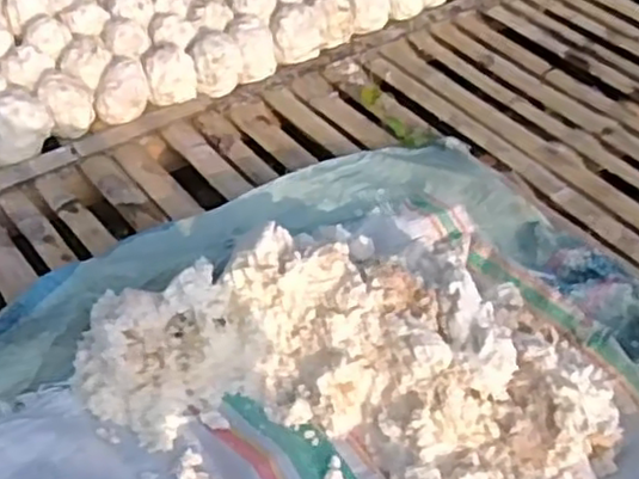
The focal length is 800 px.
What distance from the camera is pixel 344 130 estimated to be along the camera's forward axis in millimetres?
1269

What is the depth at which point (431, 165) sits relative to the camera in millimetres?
1147

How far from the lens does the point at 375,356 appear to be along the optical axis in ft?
2.86

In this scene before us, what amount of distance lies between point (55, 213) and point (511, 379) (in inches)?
24.75

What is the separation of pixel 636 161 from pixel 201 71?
656 mm

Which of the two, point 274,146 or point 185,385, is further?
point 274,146

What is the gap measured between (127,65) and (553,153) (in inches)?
25.67

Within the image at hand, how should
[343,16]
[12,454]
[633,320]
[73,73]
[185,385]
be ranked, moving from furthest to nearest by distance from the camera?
1. [343,16]
2. [73,73]
3. [633,320]
4. [185,385]
5. [12,454]

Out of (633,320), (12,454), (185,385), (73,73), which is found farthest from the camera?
(73,73)

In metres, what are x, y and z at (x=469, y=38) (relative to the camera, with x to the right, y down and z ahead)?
(0.249, -0.340, 1.471)

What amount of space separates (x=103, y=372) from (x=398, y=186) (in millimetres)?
495

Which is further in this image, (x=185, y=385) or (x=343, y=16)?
(x=343, y=16)

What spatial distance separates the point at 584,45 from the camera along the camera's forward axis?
147.3 centimetres

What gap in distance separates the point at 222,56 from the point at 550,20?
2.035 feet

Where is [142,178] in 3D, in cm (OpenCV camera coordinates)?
(-25.5, -8.6, 113.5)

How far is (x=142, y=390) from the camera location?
839 mm

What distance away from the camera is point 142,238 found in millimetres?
1007

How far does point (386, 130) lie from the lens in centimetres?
126.0

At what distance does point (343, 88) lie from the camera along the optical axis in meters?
1.34

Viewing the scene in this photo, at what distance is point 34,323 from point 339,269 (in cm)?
35.3

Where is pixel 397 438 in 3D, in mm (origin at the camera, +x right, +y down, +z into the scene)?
(77, 208, 832)

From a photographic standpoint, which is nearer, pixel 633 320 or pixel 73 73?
pixel 633 320

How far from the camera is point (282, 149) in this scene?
1.22 metres
